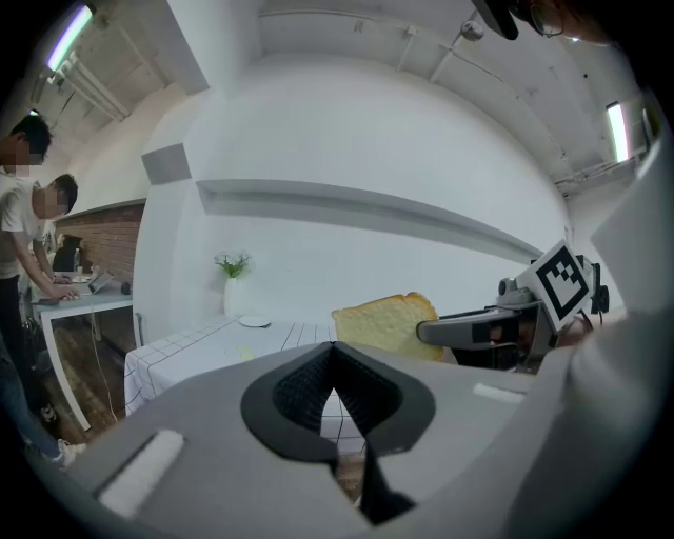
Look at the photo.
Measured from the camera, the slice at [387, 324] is 183 mm away.
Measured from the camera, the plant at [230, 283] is 726 mm away.
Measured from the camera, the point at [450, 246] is 958 mm away.
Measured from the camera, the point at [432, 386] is 49 mm away.
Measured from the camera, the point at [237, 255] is 720 mm away.
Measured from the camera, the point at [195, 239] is 735 mm away.
